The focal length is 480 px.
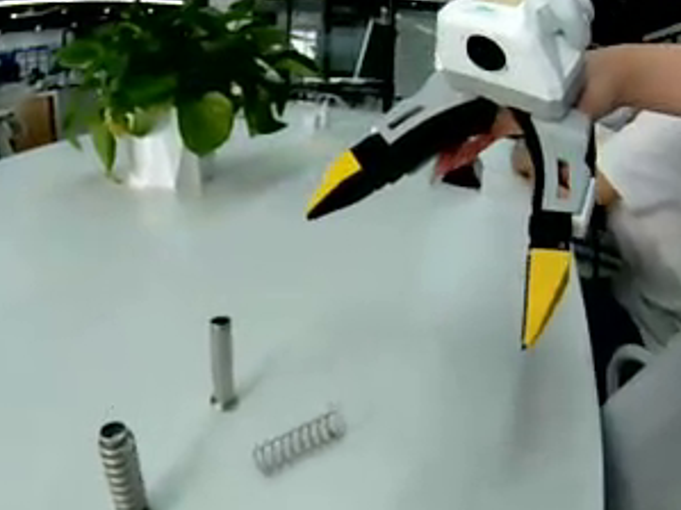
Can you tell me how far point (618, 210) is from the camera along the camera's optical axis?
0.808m

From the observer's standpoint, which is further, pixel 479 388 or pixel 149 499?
pixel 479 388

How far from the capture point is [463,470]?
0.244 metres

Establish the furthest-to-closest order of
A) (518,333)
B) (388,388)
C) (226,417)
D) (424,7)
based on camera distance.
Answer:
(424,7) → (518,333) → (388,388) → (226,417)

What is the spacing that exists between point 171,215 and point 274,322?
0.281m

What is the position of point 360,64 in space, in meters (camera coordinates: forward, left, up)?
(1.840, -0.107, 0.768)

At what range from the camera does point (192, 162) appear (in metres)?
0.675

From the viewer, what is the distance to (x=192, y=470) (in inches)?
8.75

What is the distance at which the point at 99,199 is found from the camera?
0.635 meters

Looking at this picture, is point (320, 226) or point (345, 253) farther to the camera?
point (320, 226)

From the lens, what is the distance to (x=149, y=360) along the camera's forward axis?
30.3cm

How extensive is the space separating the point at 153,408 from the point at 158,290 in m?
0.154

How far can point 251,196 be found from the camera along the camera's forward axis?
0.655 meters

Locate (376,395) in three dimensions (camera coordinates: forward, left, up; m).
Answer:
(0.297, -0.025, -0.087)

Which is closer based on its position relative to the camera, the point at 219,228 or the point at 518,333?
the point at 518,333

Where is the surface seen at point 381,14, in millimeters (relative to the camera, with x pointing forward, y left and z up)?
(1855, -210, 1018)

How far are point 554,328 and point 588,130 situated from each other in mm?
215

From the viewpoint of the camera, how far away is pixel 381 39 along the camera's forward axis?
1839 mm

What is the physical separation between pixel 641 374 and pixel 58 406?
400mm

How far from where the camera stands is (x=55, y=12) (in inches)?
192.74

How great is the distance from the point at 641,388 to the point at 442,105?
22.9cm

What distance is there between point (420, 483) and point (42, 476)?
205mm

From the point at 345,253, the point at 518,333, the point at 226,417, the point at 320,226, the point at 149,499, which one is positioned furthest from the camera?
the point at 320,226
